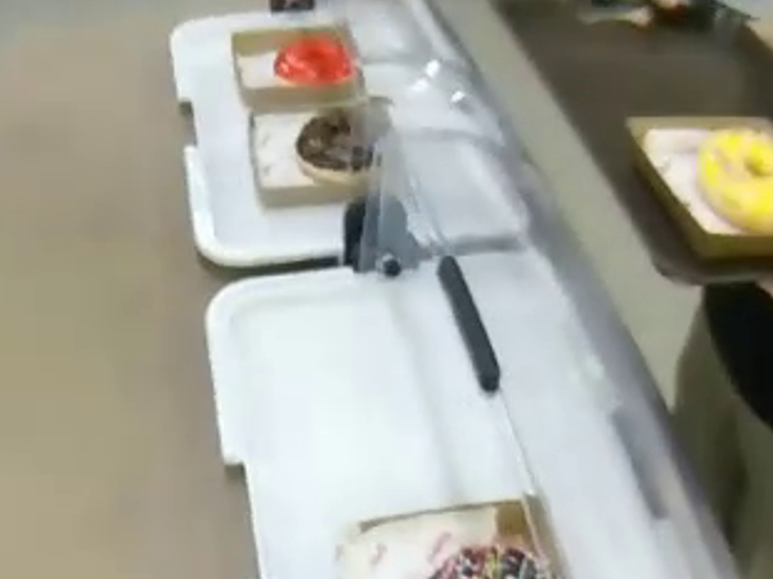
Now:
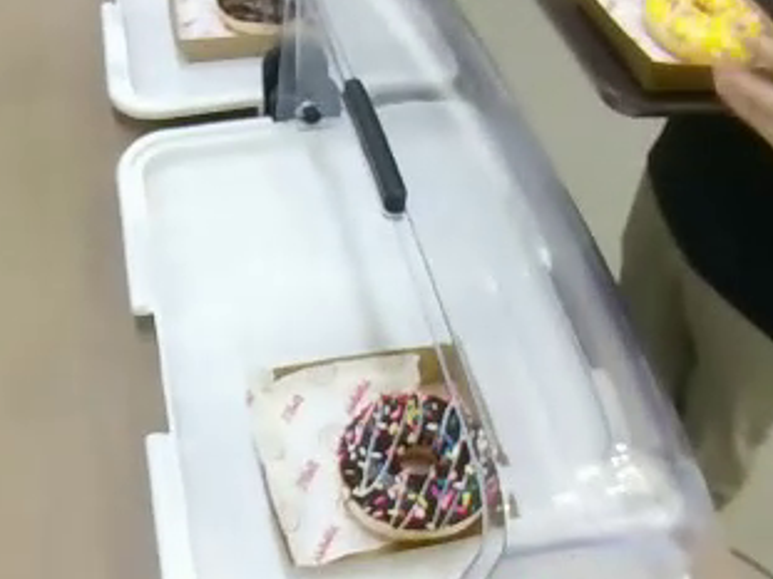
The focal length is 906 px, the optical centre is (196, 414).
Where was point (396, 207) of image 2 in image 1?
[491, 385]
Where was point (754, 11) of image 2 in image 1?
out of view
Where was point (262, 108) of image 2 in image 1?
[342, 258]
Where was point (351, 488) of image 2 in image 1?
out of view
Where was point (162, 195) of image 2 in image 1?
[249, 344]
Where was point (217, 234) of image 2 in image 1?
[301, 385]
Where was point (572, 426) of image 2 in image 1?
out of view
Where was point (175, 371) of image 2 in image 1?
[264, 520]
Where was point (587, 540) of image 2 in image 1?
out of view
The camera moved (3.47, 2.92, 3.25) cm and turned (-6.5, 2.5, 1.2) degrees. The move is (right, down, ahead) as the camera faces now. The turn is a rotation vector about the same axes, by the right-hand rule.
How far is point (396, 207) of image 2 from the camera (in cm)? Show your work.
Same point in image 1: (491, 385)
Lens distortion: too large to triangulate
Depth ≈ 41.5 cm
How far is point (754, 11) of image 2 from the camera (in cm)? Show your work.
Same point in image 1: out of view, so can't triangulate
Depth ≈ 50.3 cm
